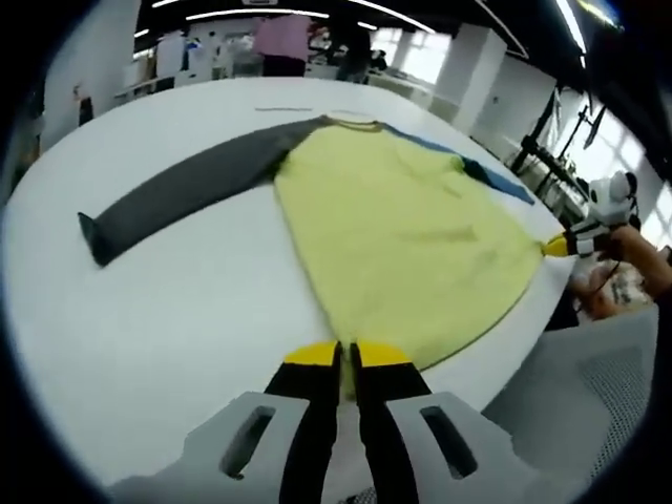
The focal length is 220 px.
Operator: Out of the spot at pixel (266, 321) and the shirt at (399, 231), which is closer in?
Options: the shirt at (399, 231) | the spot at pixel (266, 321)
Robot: the spot at pixel (266, 321)
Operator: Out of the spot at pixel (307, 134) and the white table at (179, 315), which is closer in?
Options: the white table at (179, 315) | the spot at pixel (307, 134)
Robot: the white table at (179, 315)
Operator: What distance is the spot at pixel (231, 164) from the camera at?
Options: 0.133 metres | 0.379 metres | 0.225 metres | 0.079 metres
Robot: 0.225 metres
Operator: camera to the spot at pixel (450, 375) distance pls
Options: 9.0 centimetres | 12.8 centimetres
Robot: 12.8 centimetres
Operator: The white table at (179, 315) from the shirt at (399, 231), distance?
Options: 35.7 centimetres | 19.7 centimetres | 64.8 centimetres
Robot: 19.7 centimetres
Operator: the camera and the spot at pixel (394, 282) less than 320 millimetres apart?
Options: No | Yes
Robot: Yes
